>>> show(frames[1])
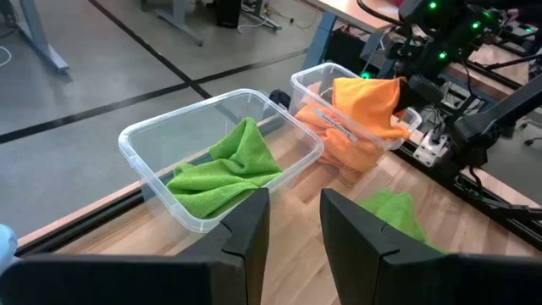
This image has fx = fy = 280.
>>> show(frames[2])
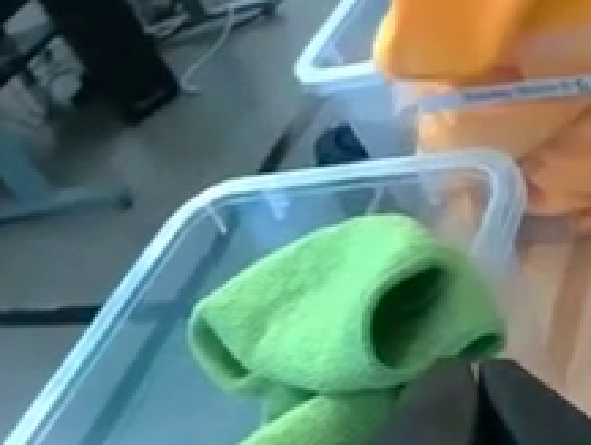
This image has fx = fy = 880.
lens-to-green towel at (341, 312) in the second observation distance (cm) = 27
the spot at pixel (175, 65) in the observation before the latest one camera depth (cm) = 236
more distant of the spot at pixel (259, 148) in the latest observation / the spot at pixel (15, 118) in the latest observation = spot at pixel (15, 118) in the latest observation
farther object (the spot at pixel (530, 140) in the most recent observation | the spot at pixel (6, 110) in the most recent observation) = spot at pixel (6, 110) in the most recent observation
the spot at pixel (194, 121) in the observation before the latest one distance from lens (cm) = 44
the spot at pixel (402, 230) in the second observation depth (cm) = 30
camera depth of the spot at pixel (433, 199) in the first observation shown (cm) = 64
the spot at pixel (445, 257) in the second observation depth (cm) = 28
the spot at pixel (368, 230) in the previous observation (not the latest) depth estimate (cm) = 7
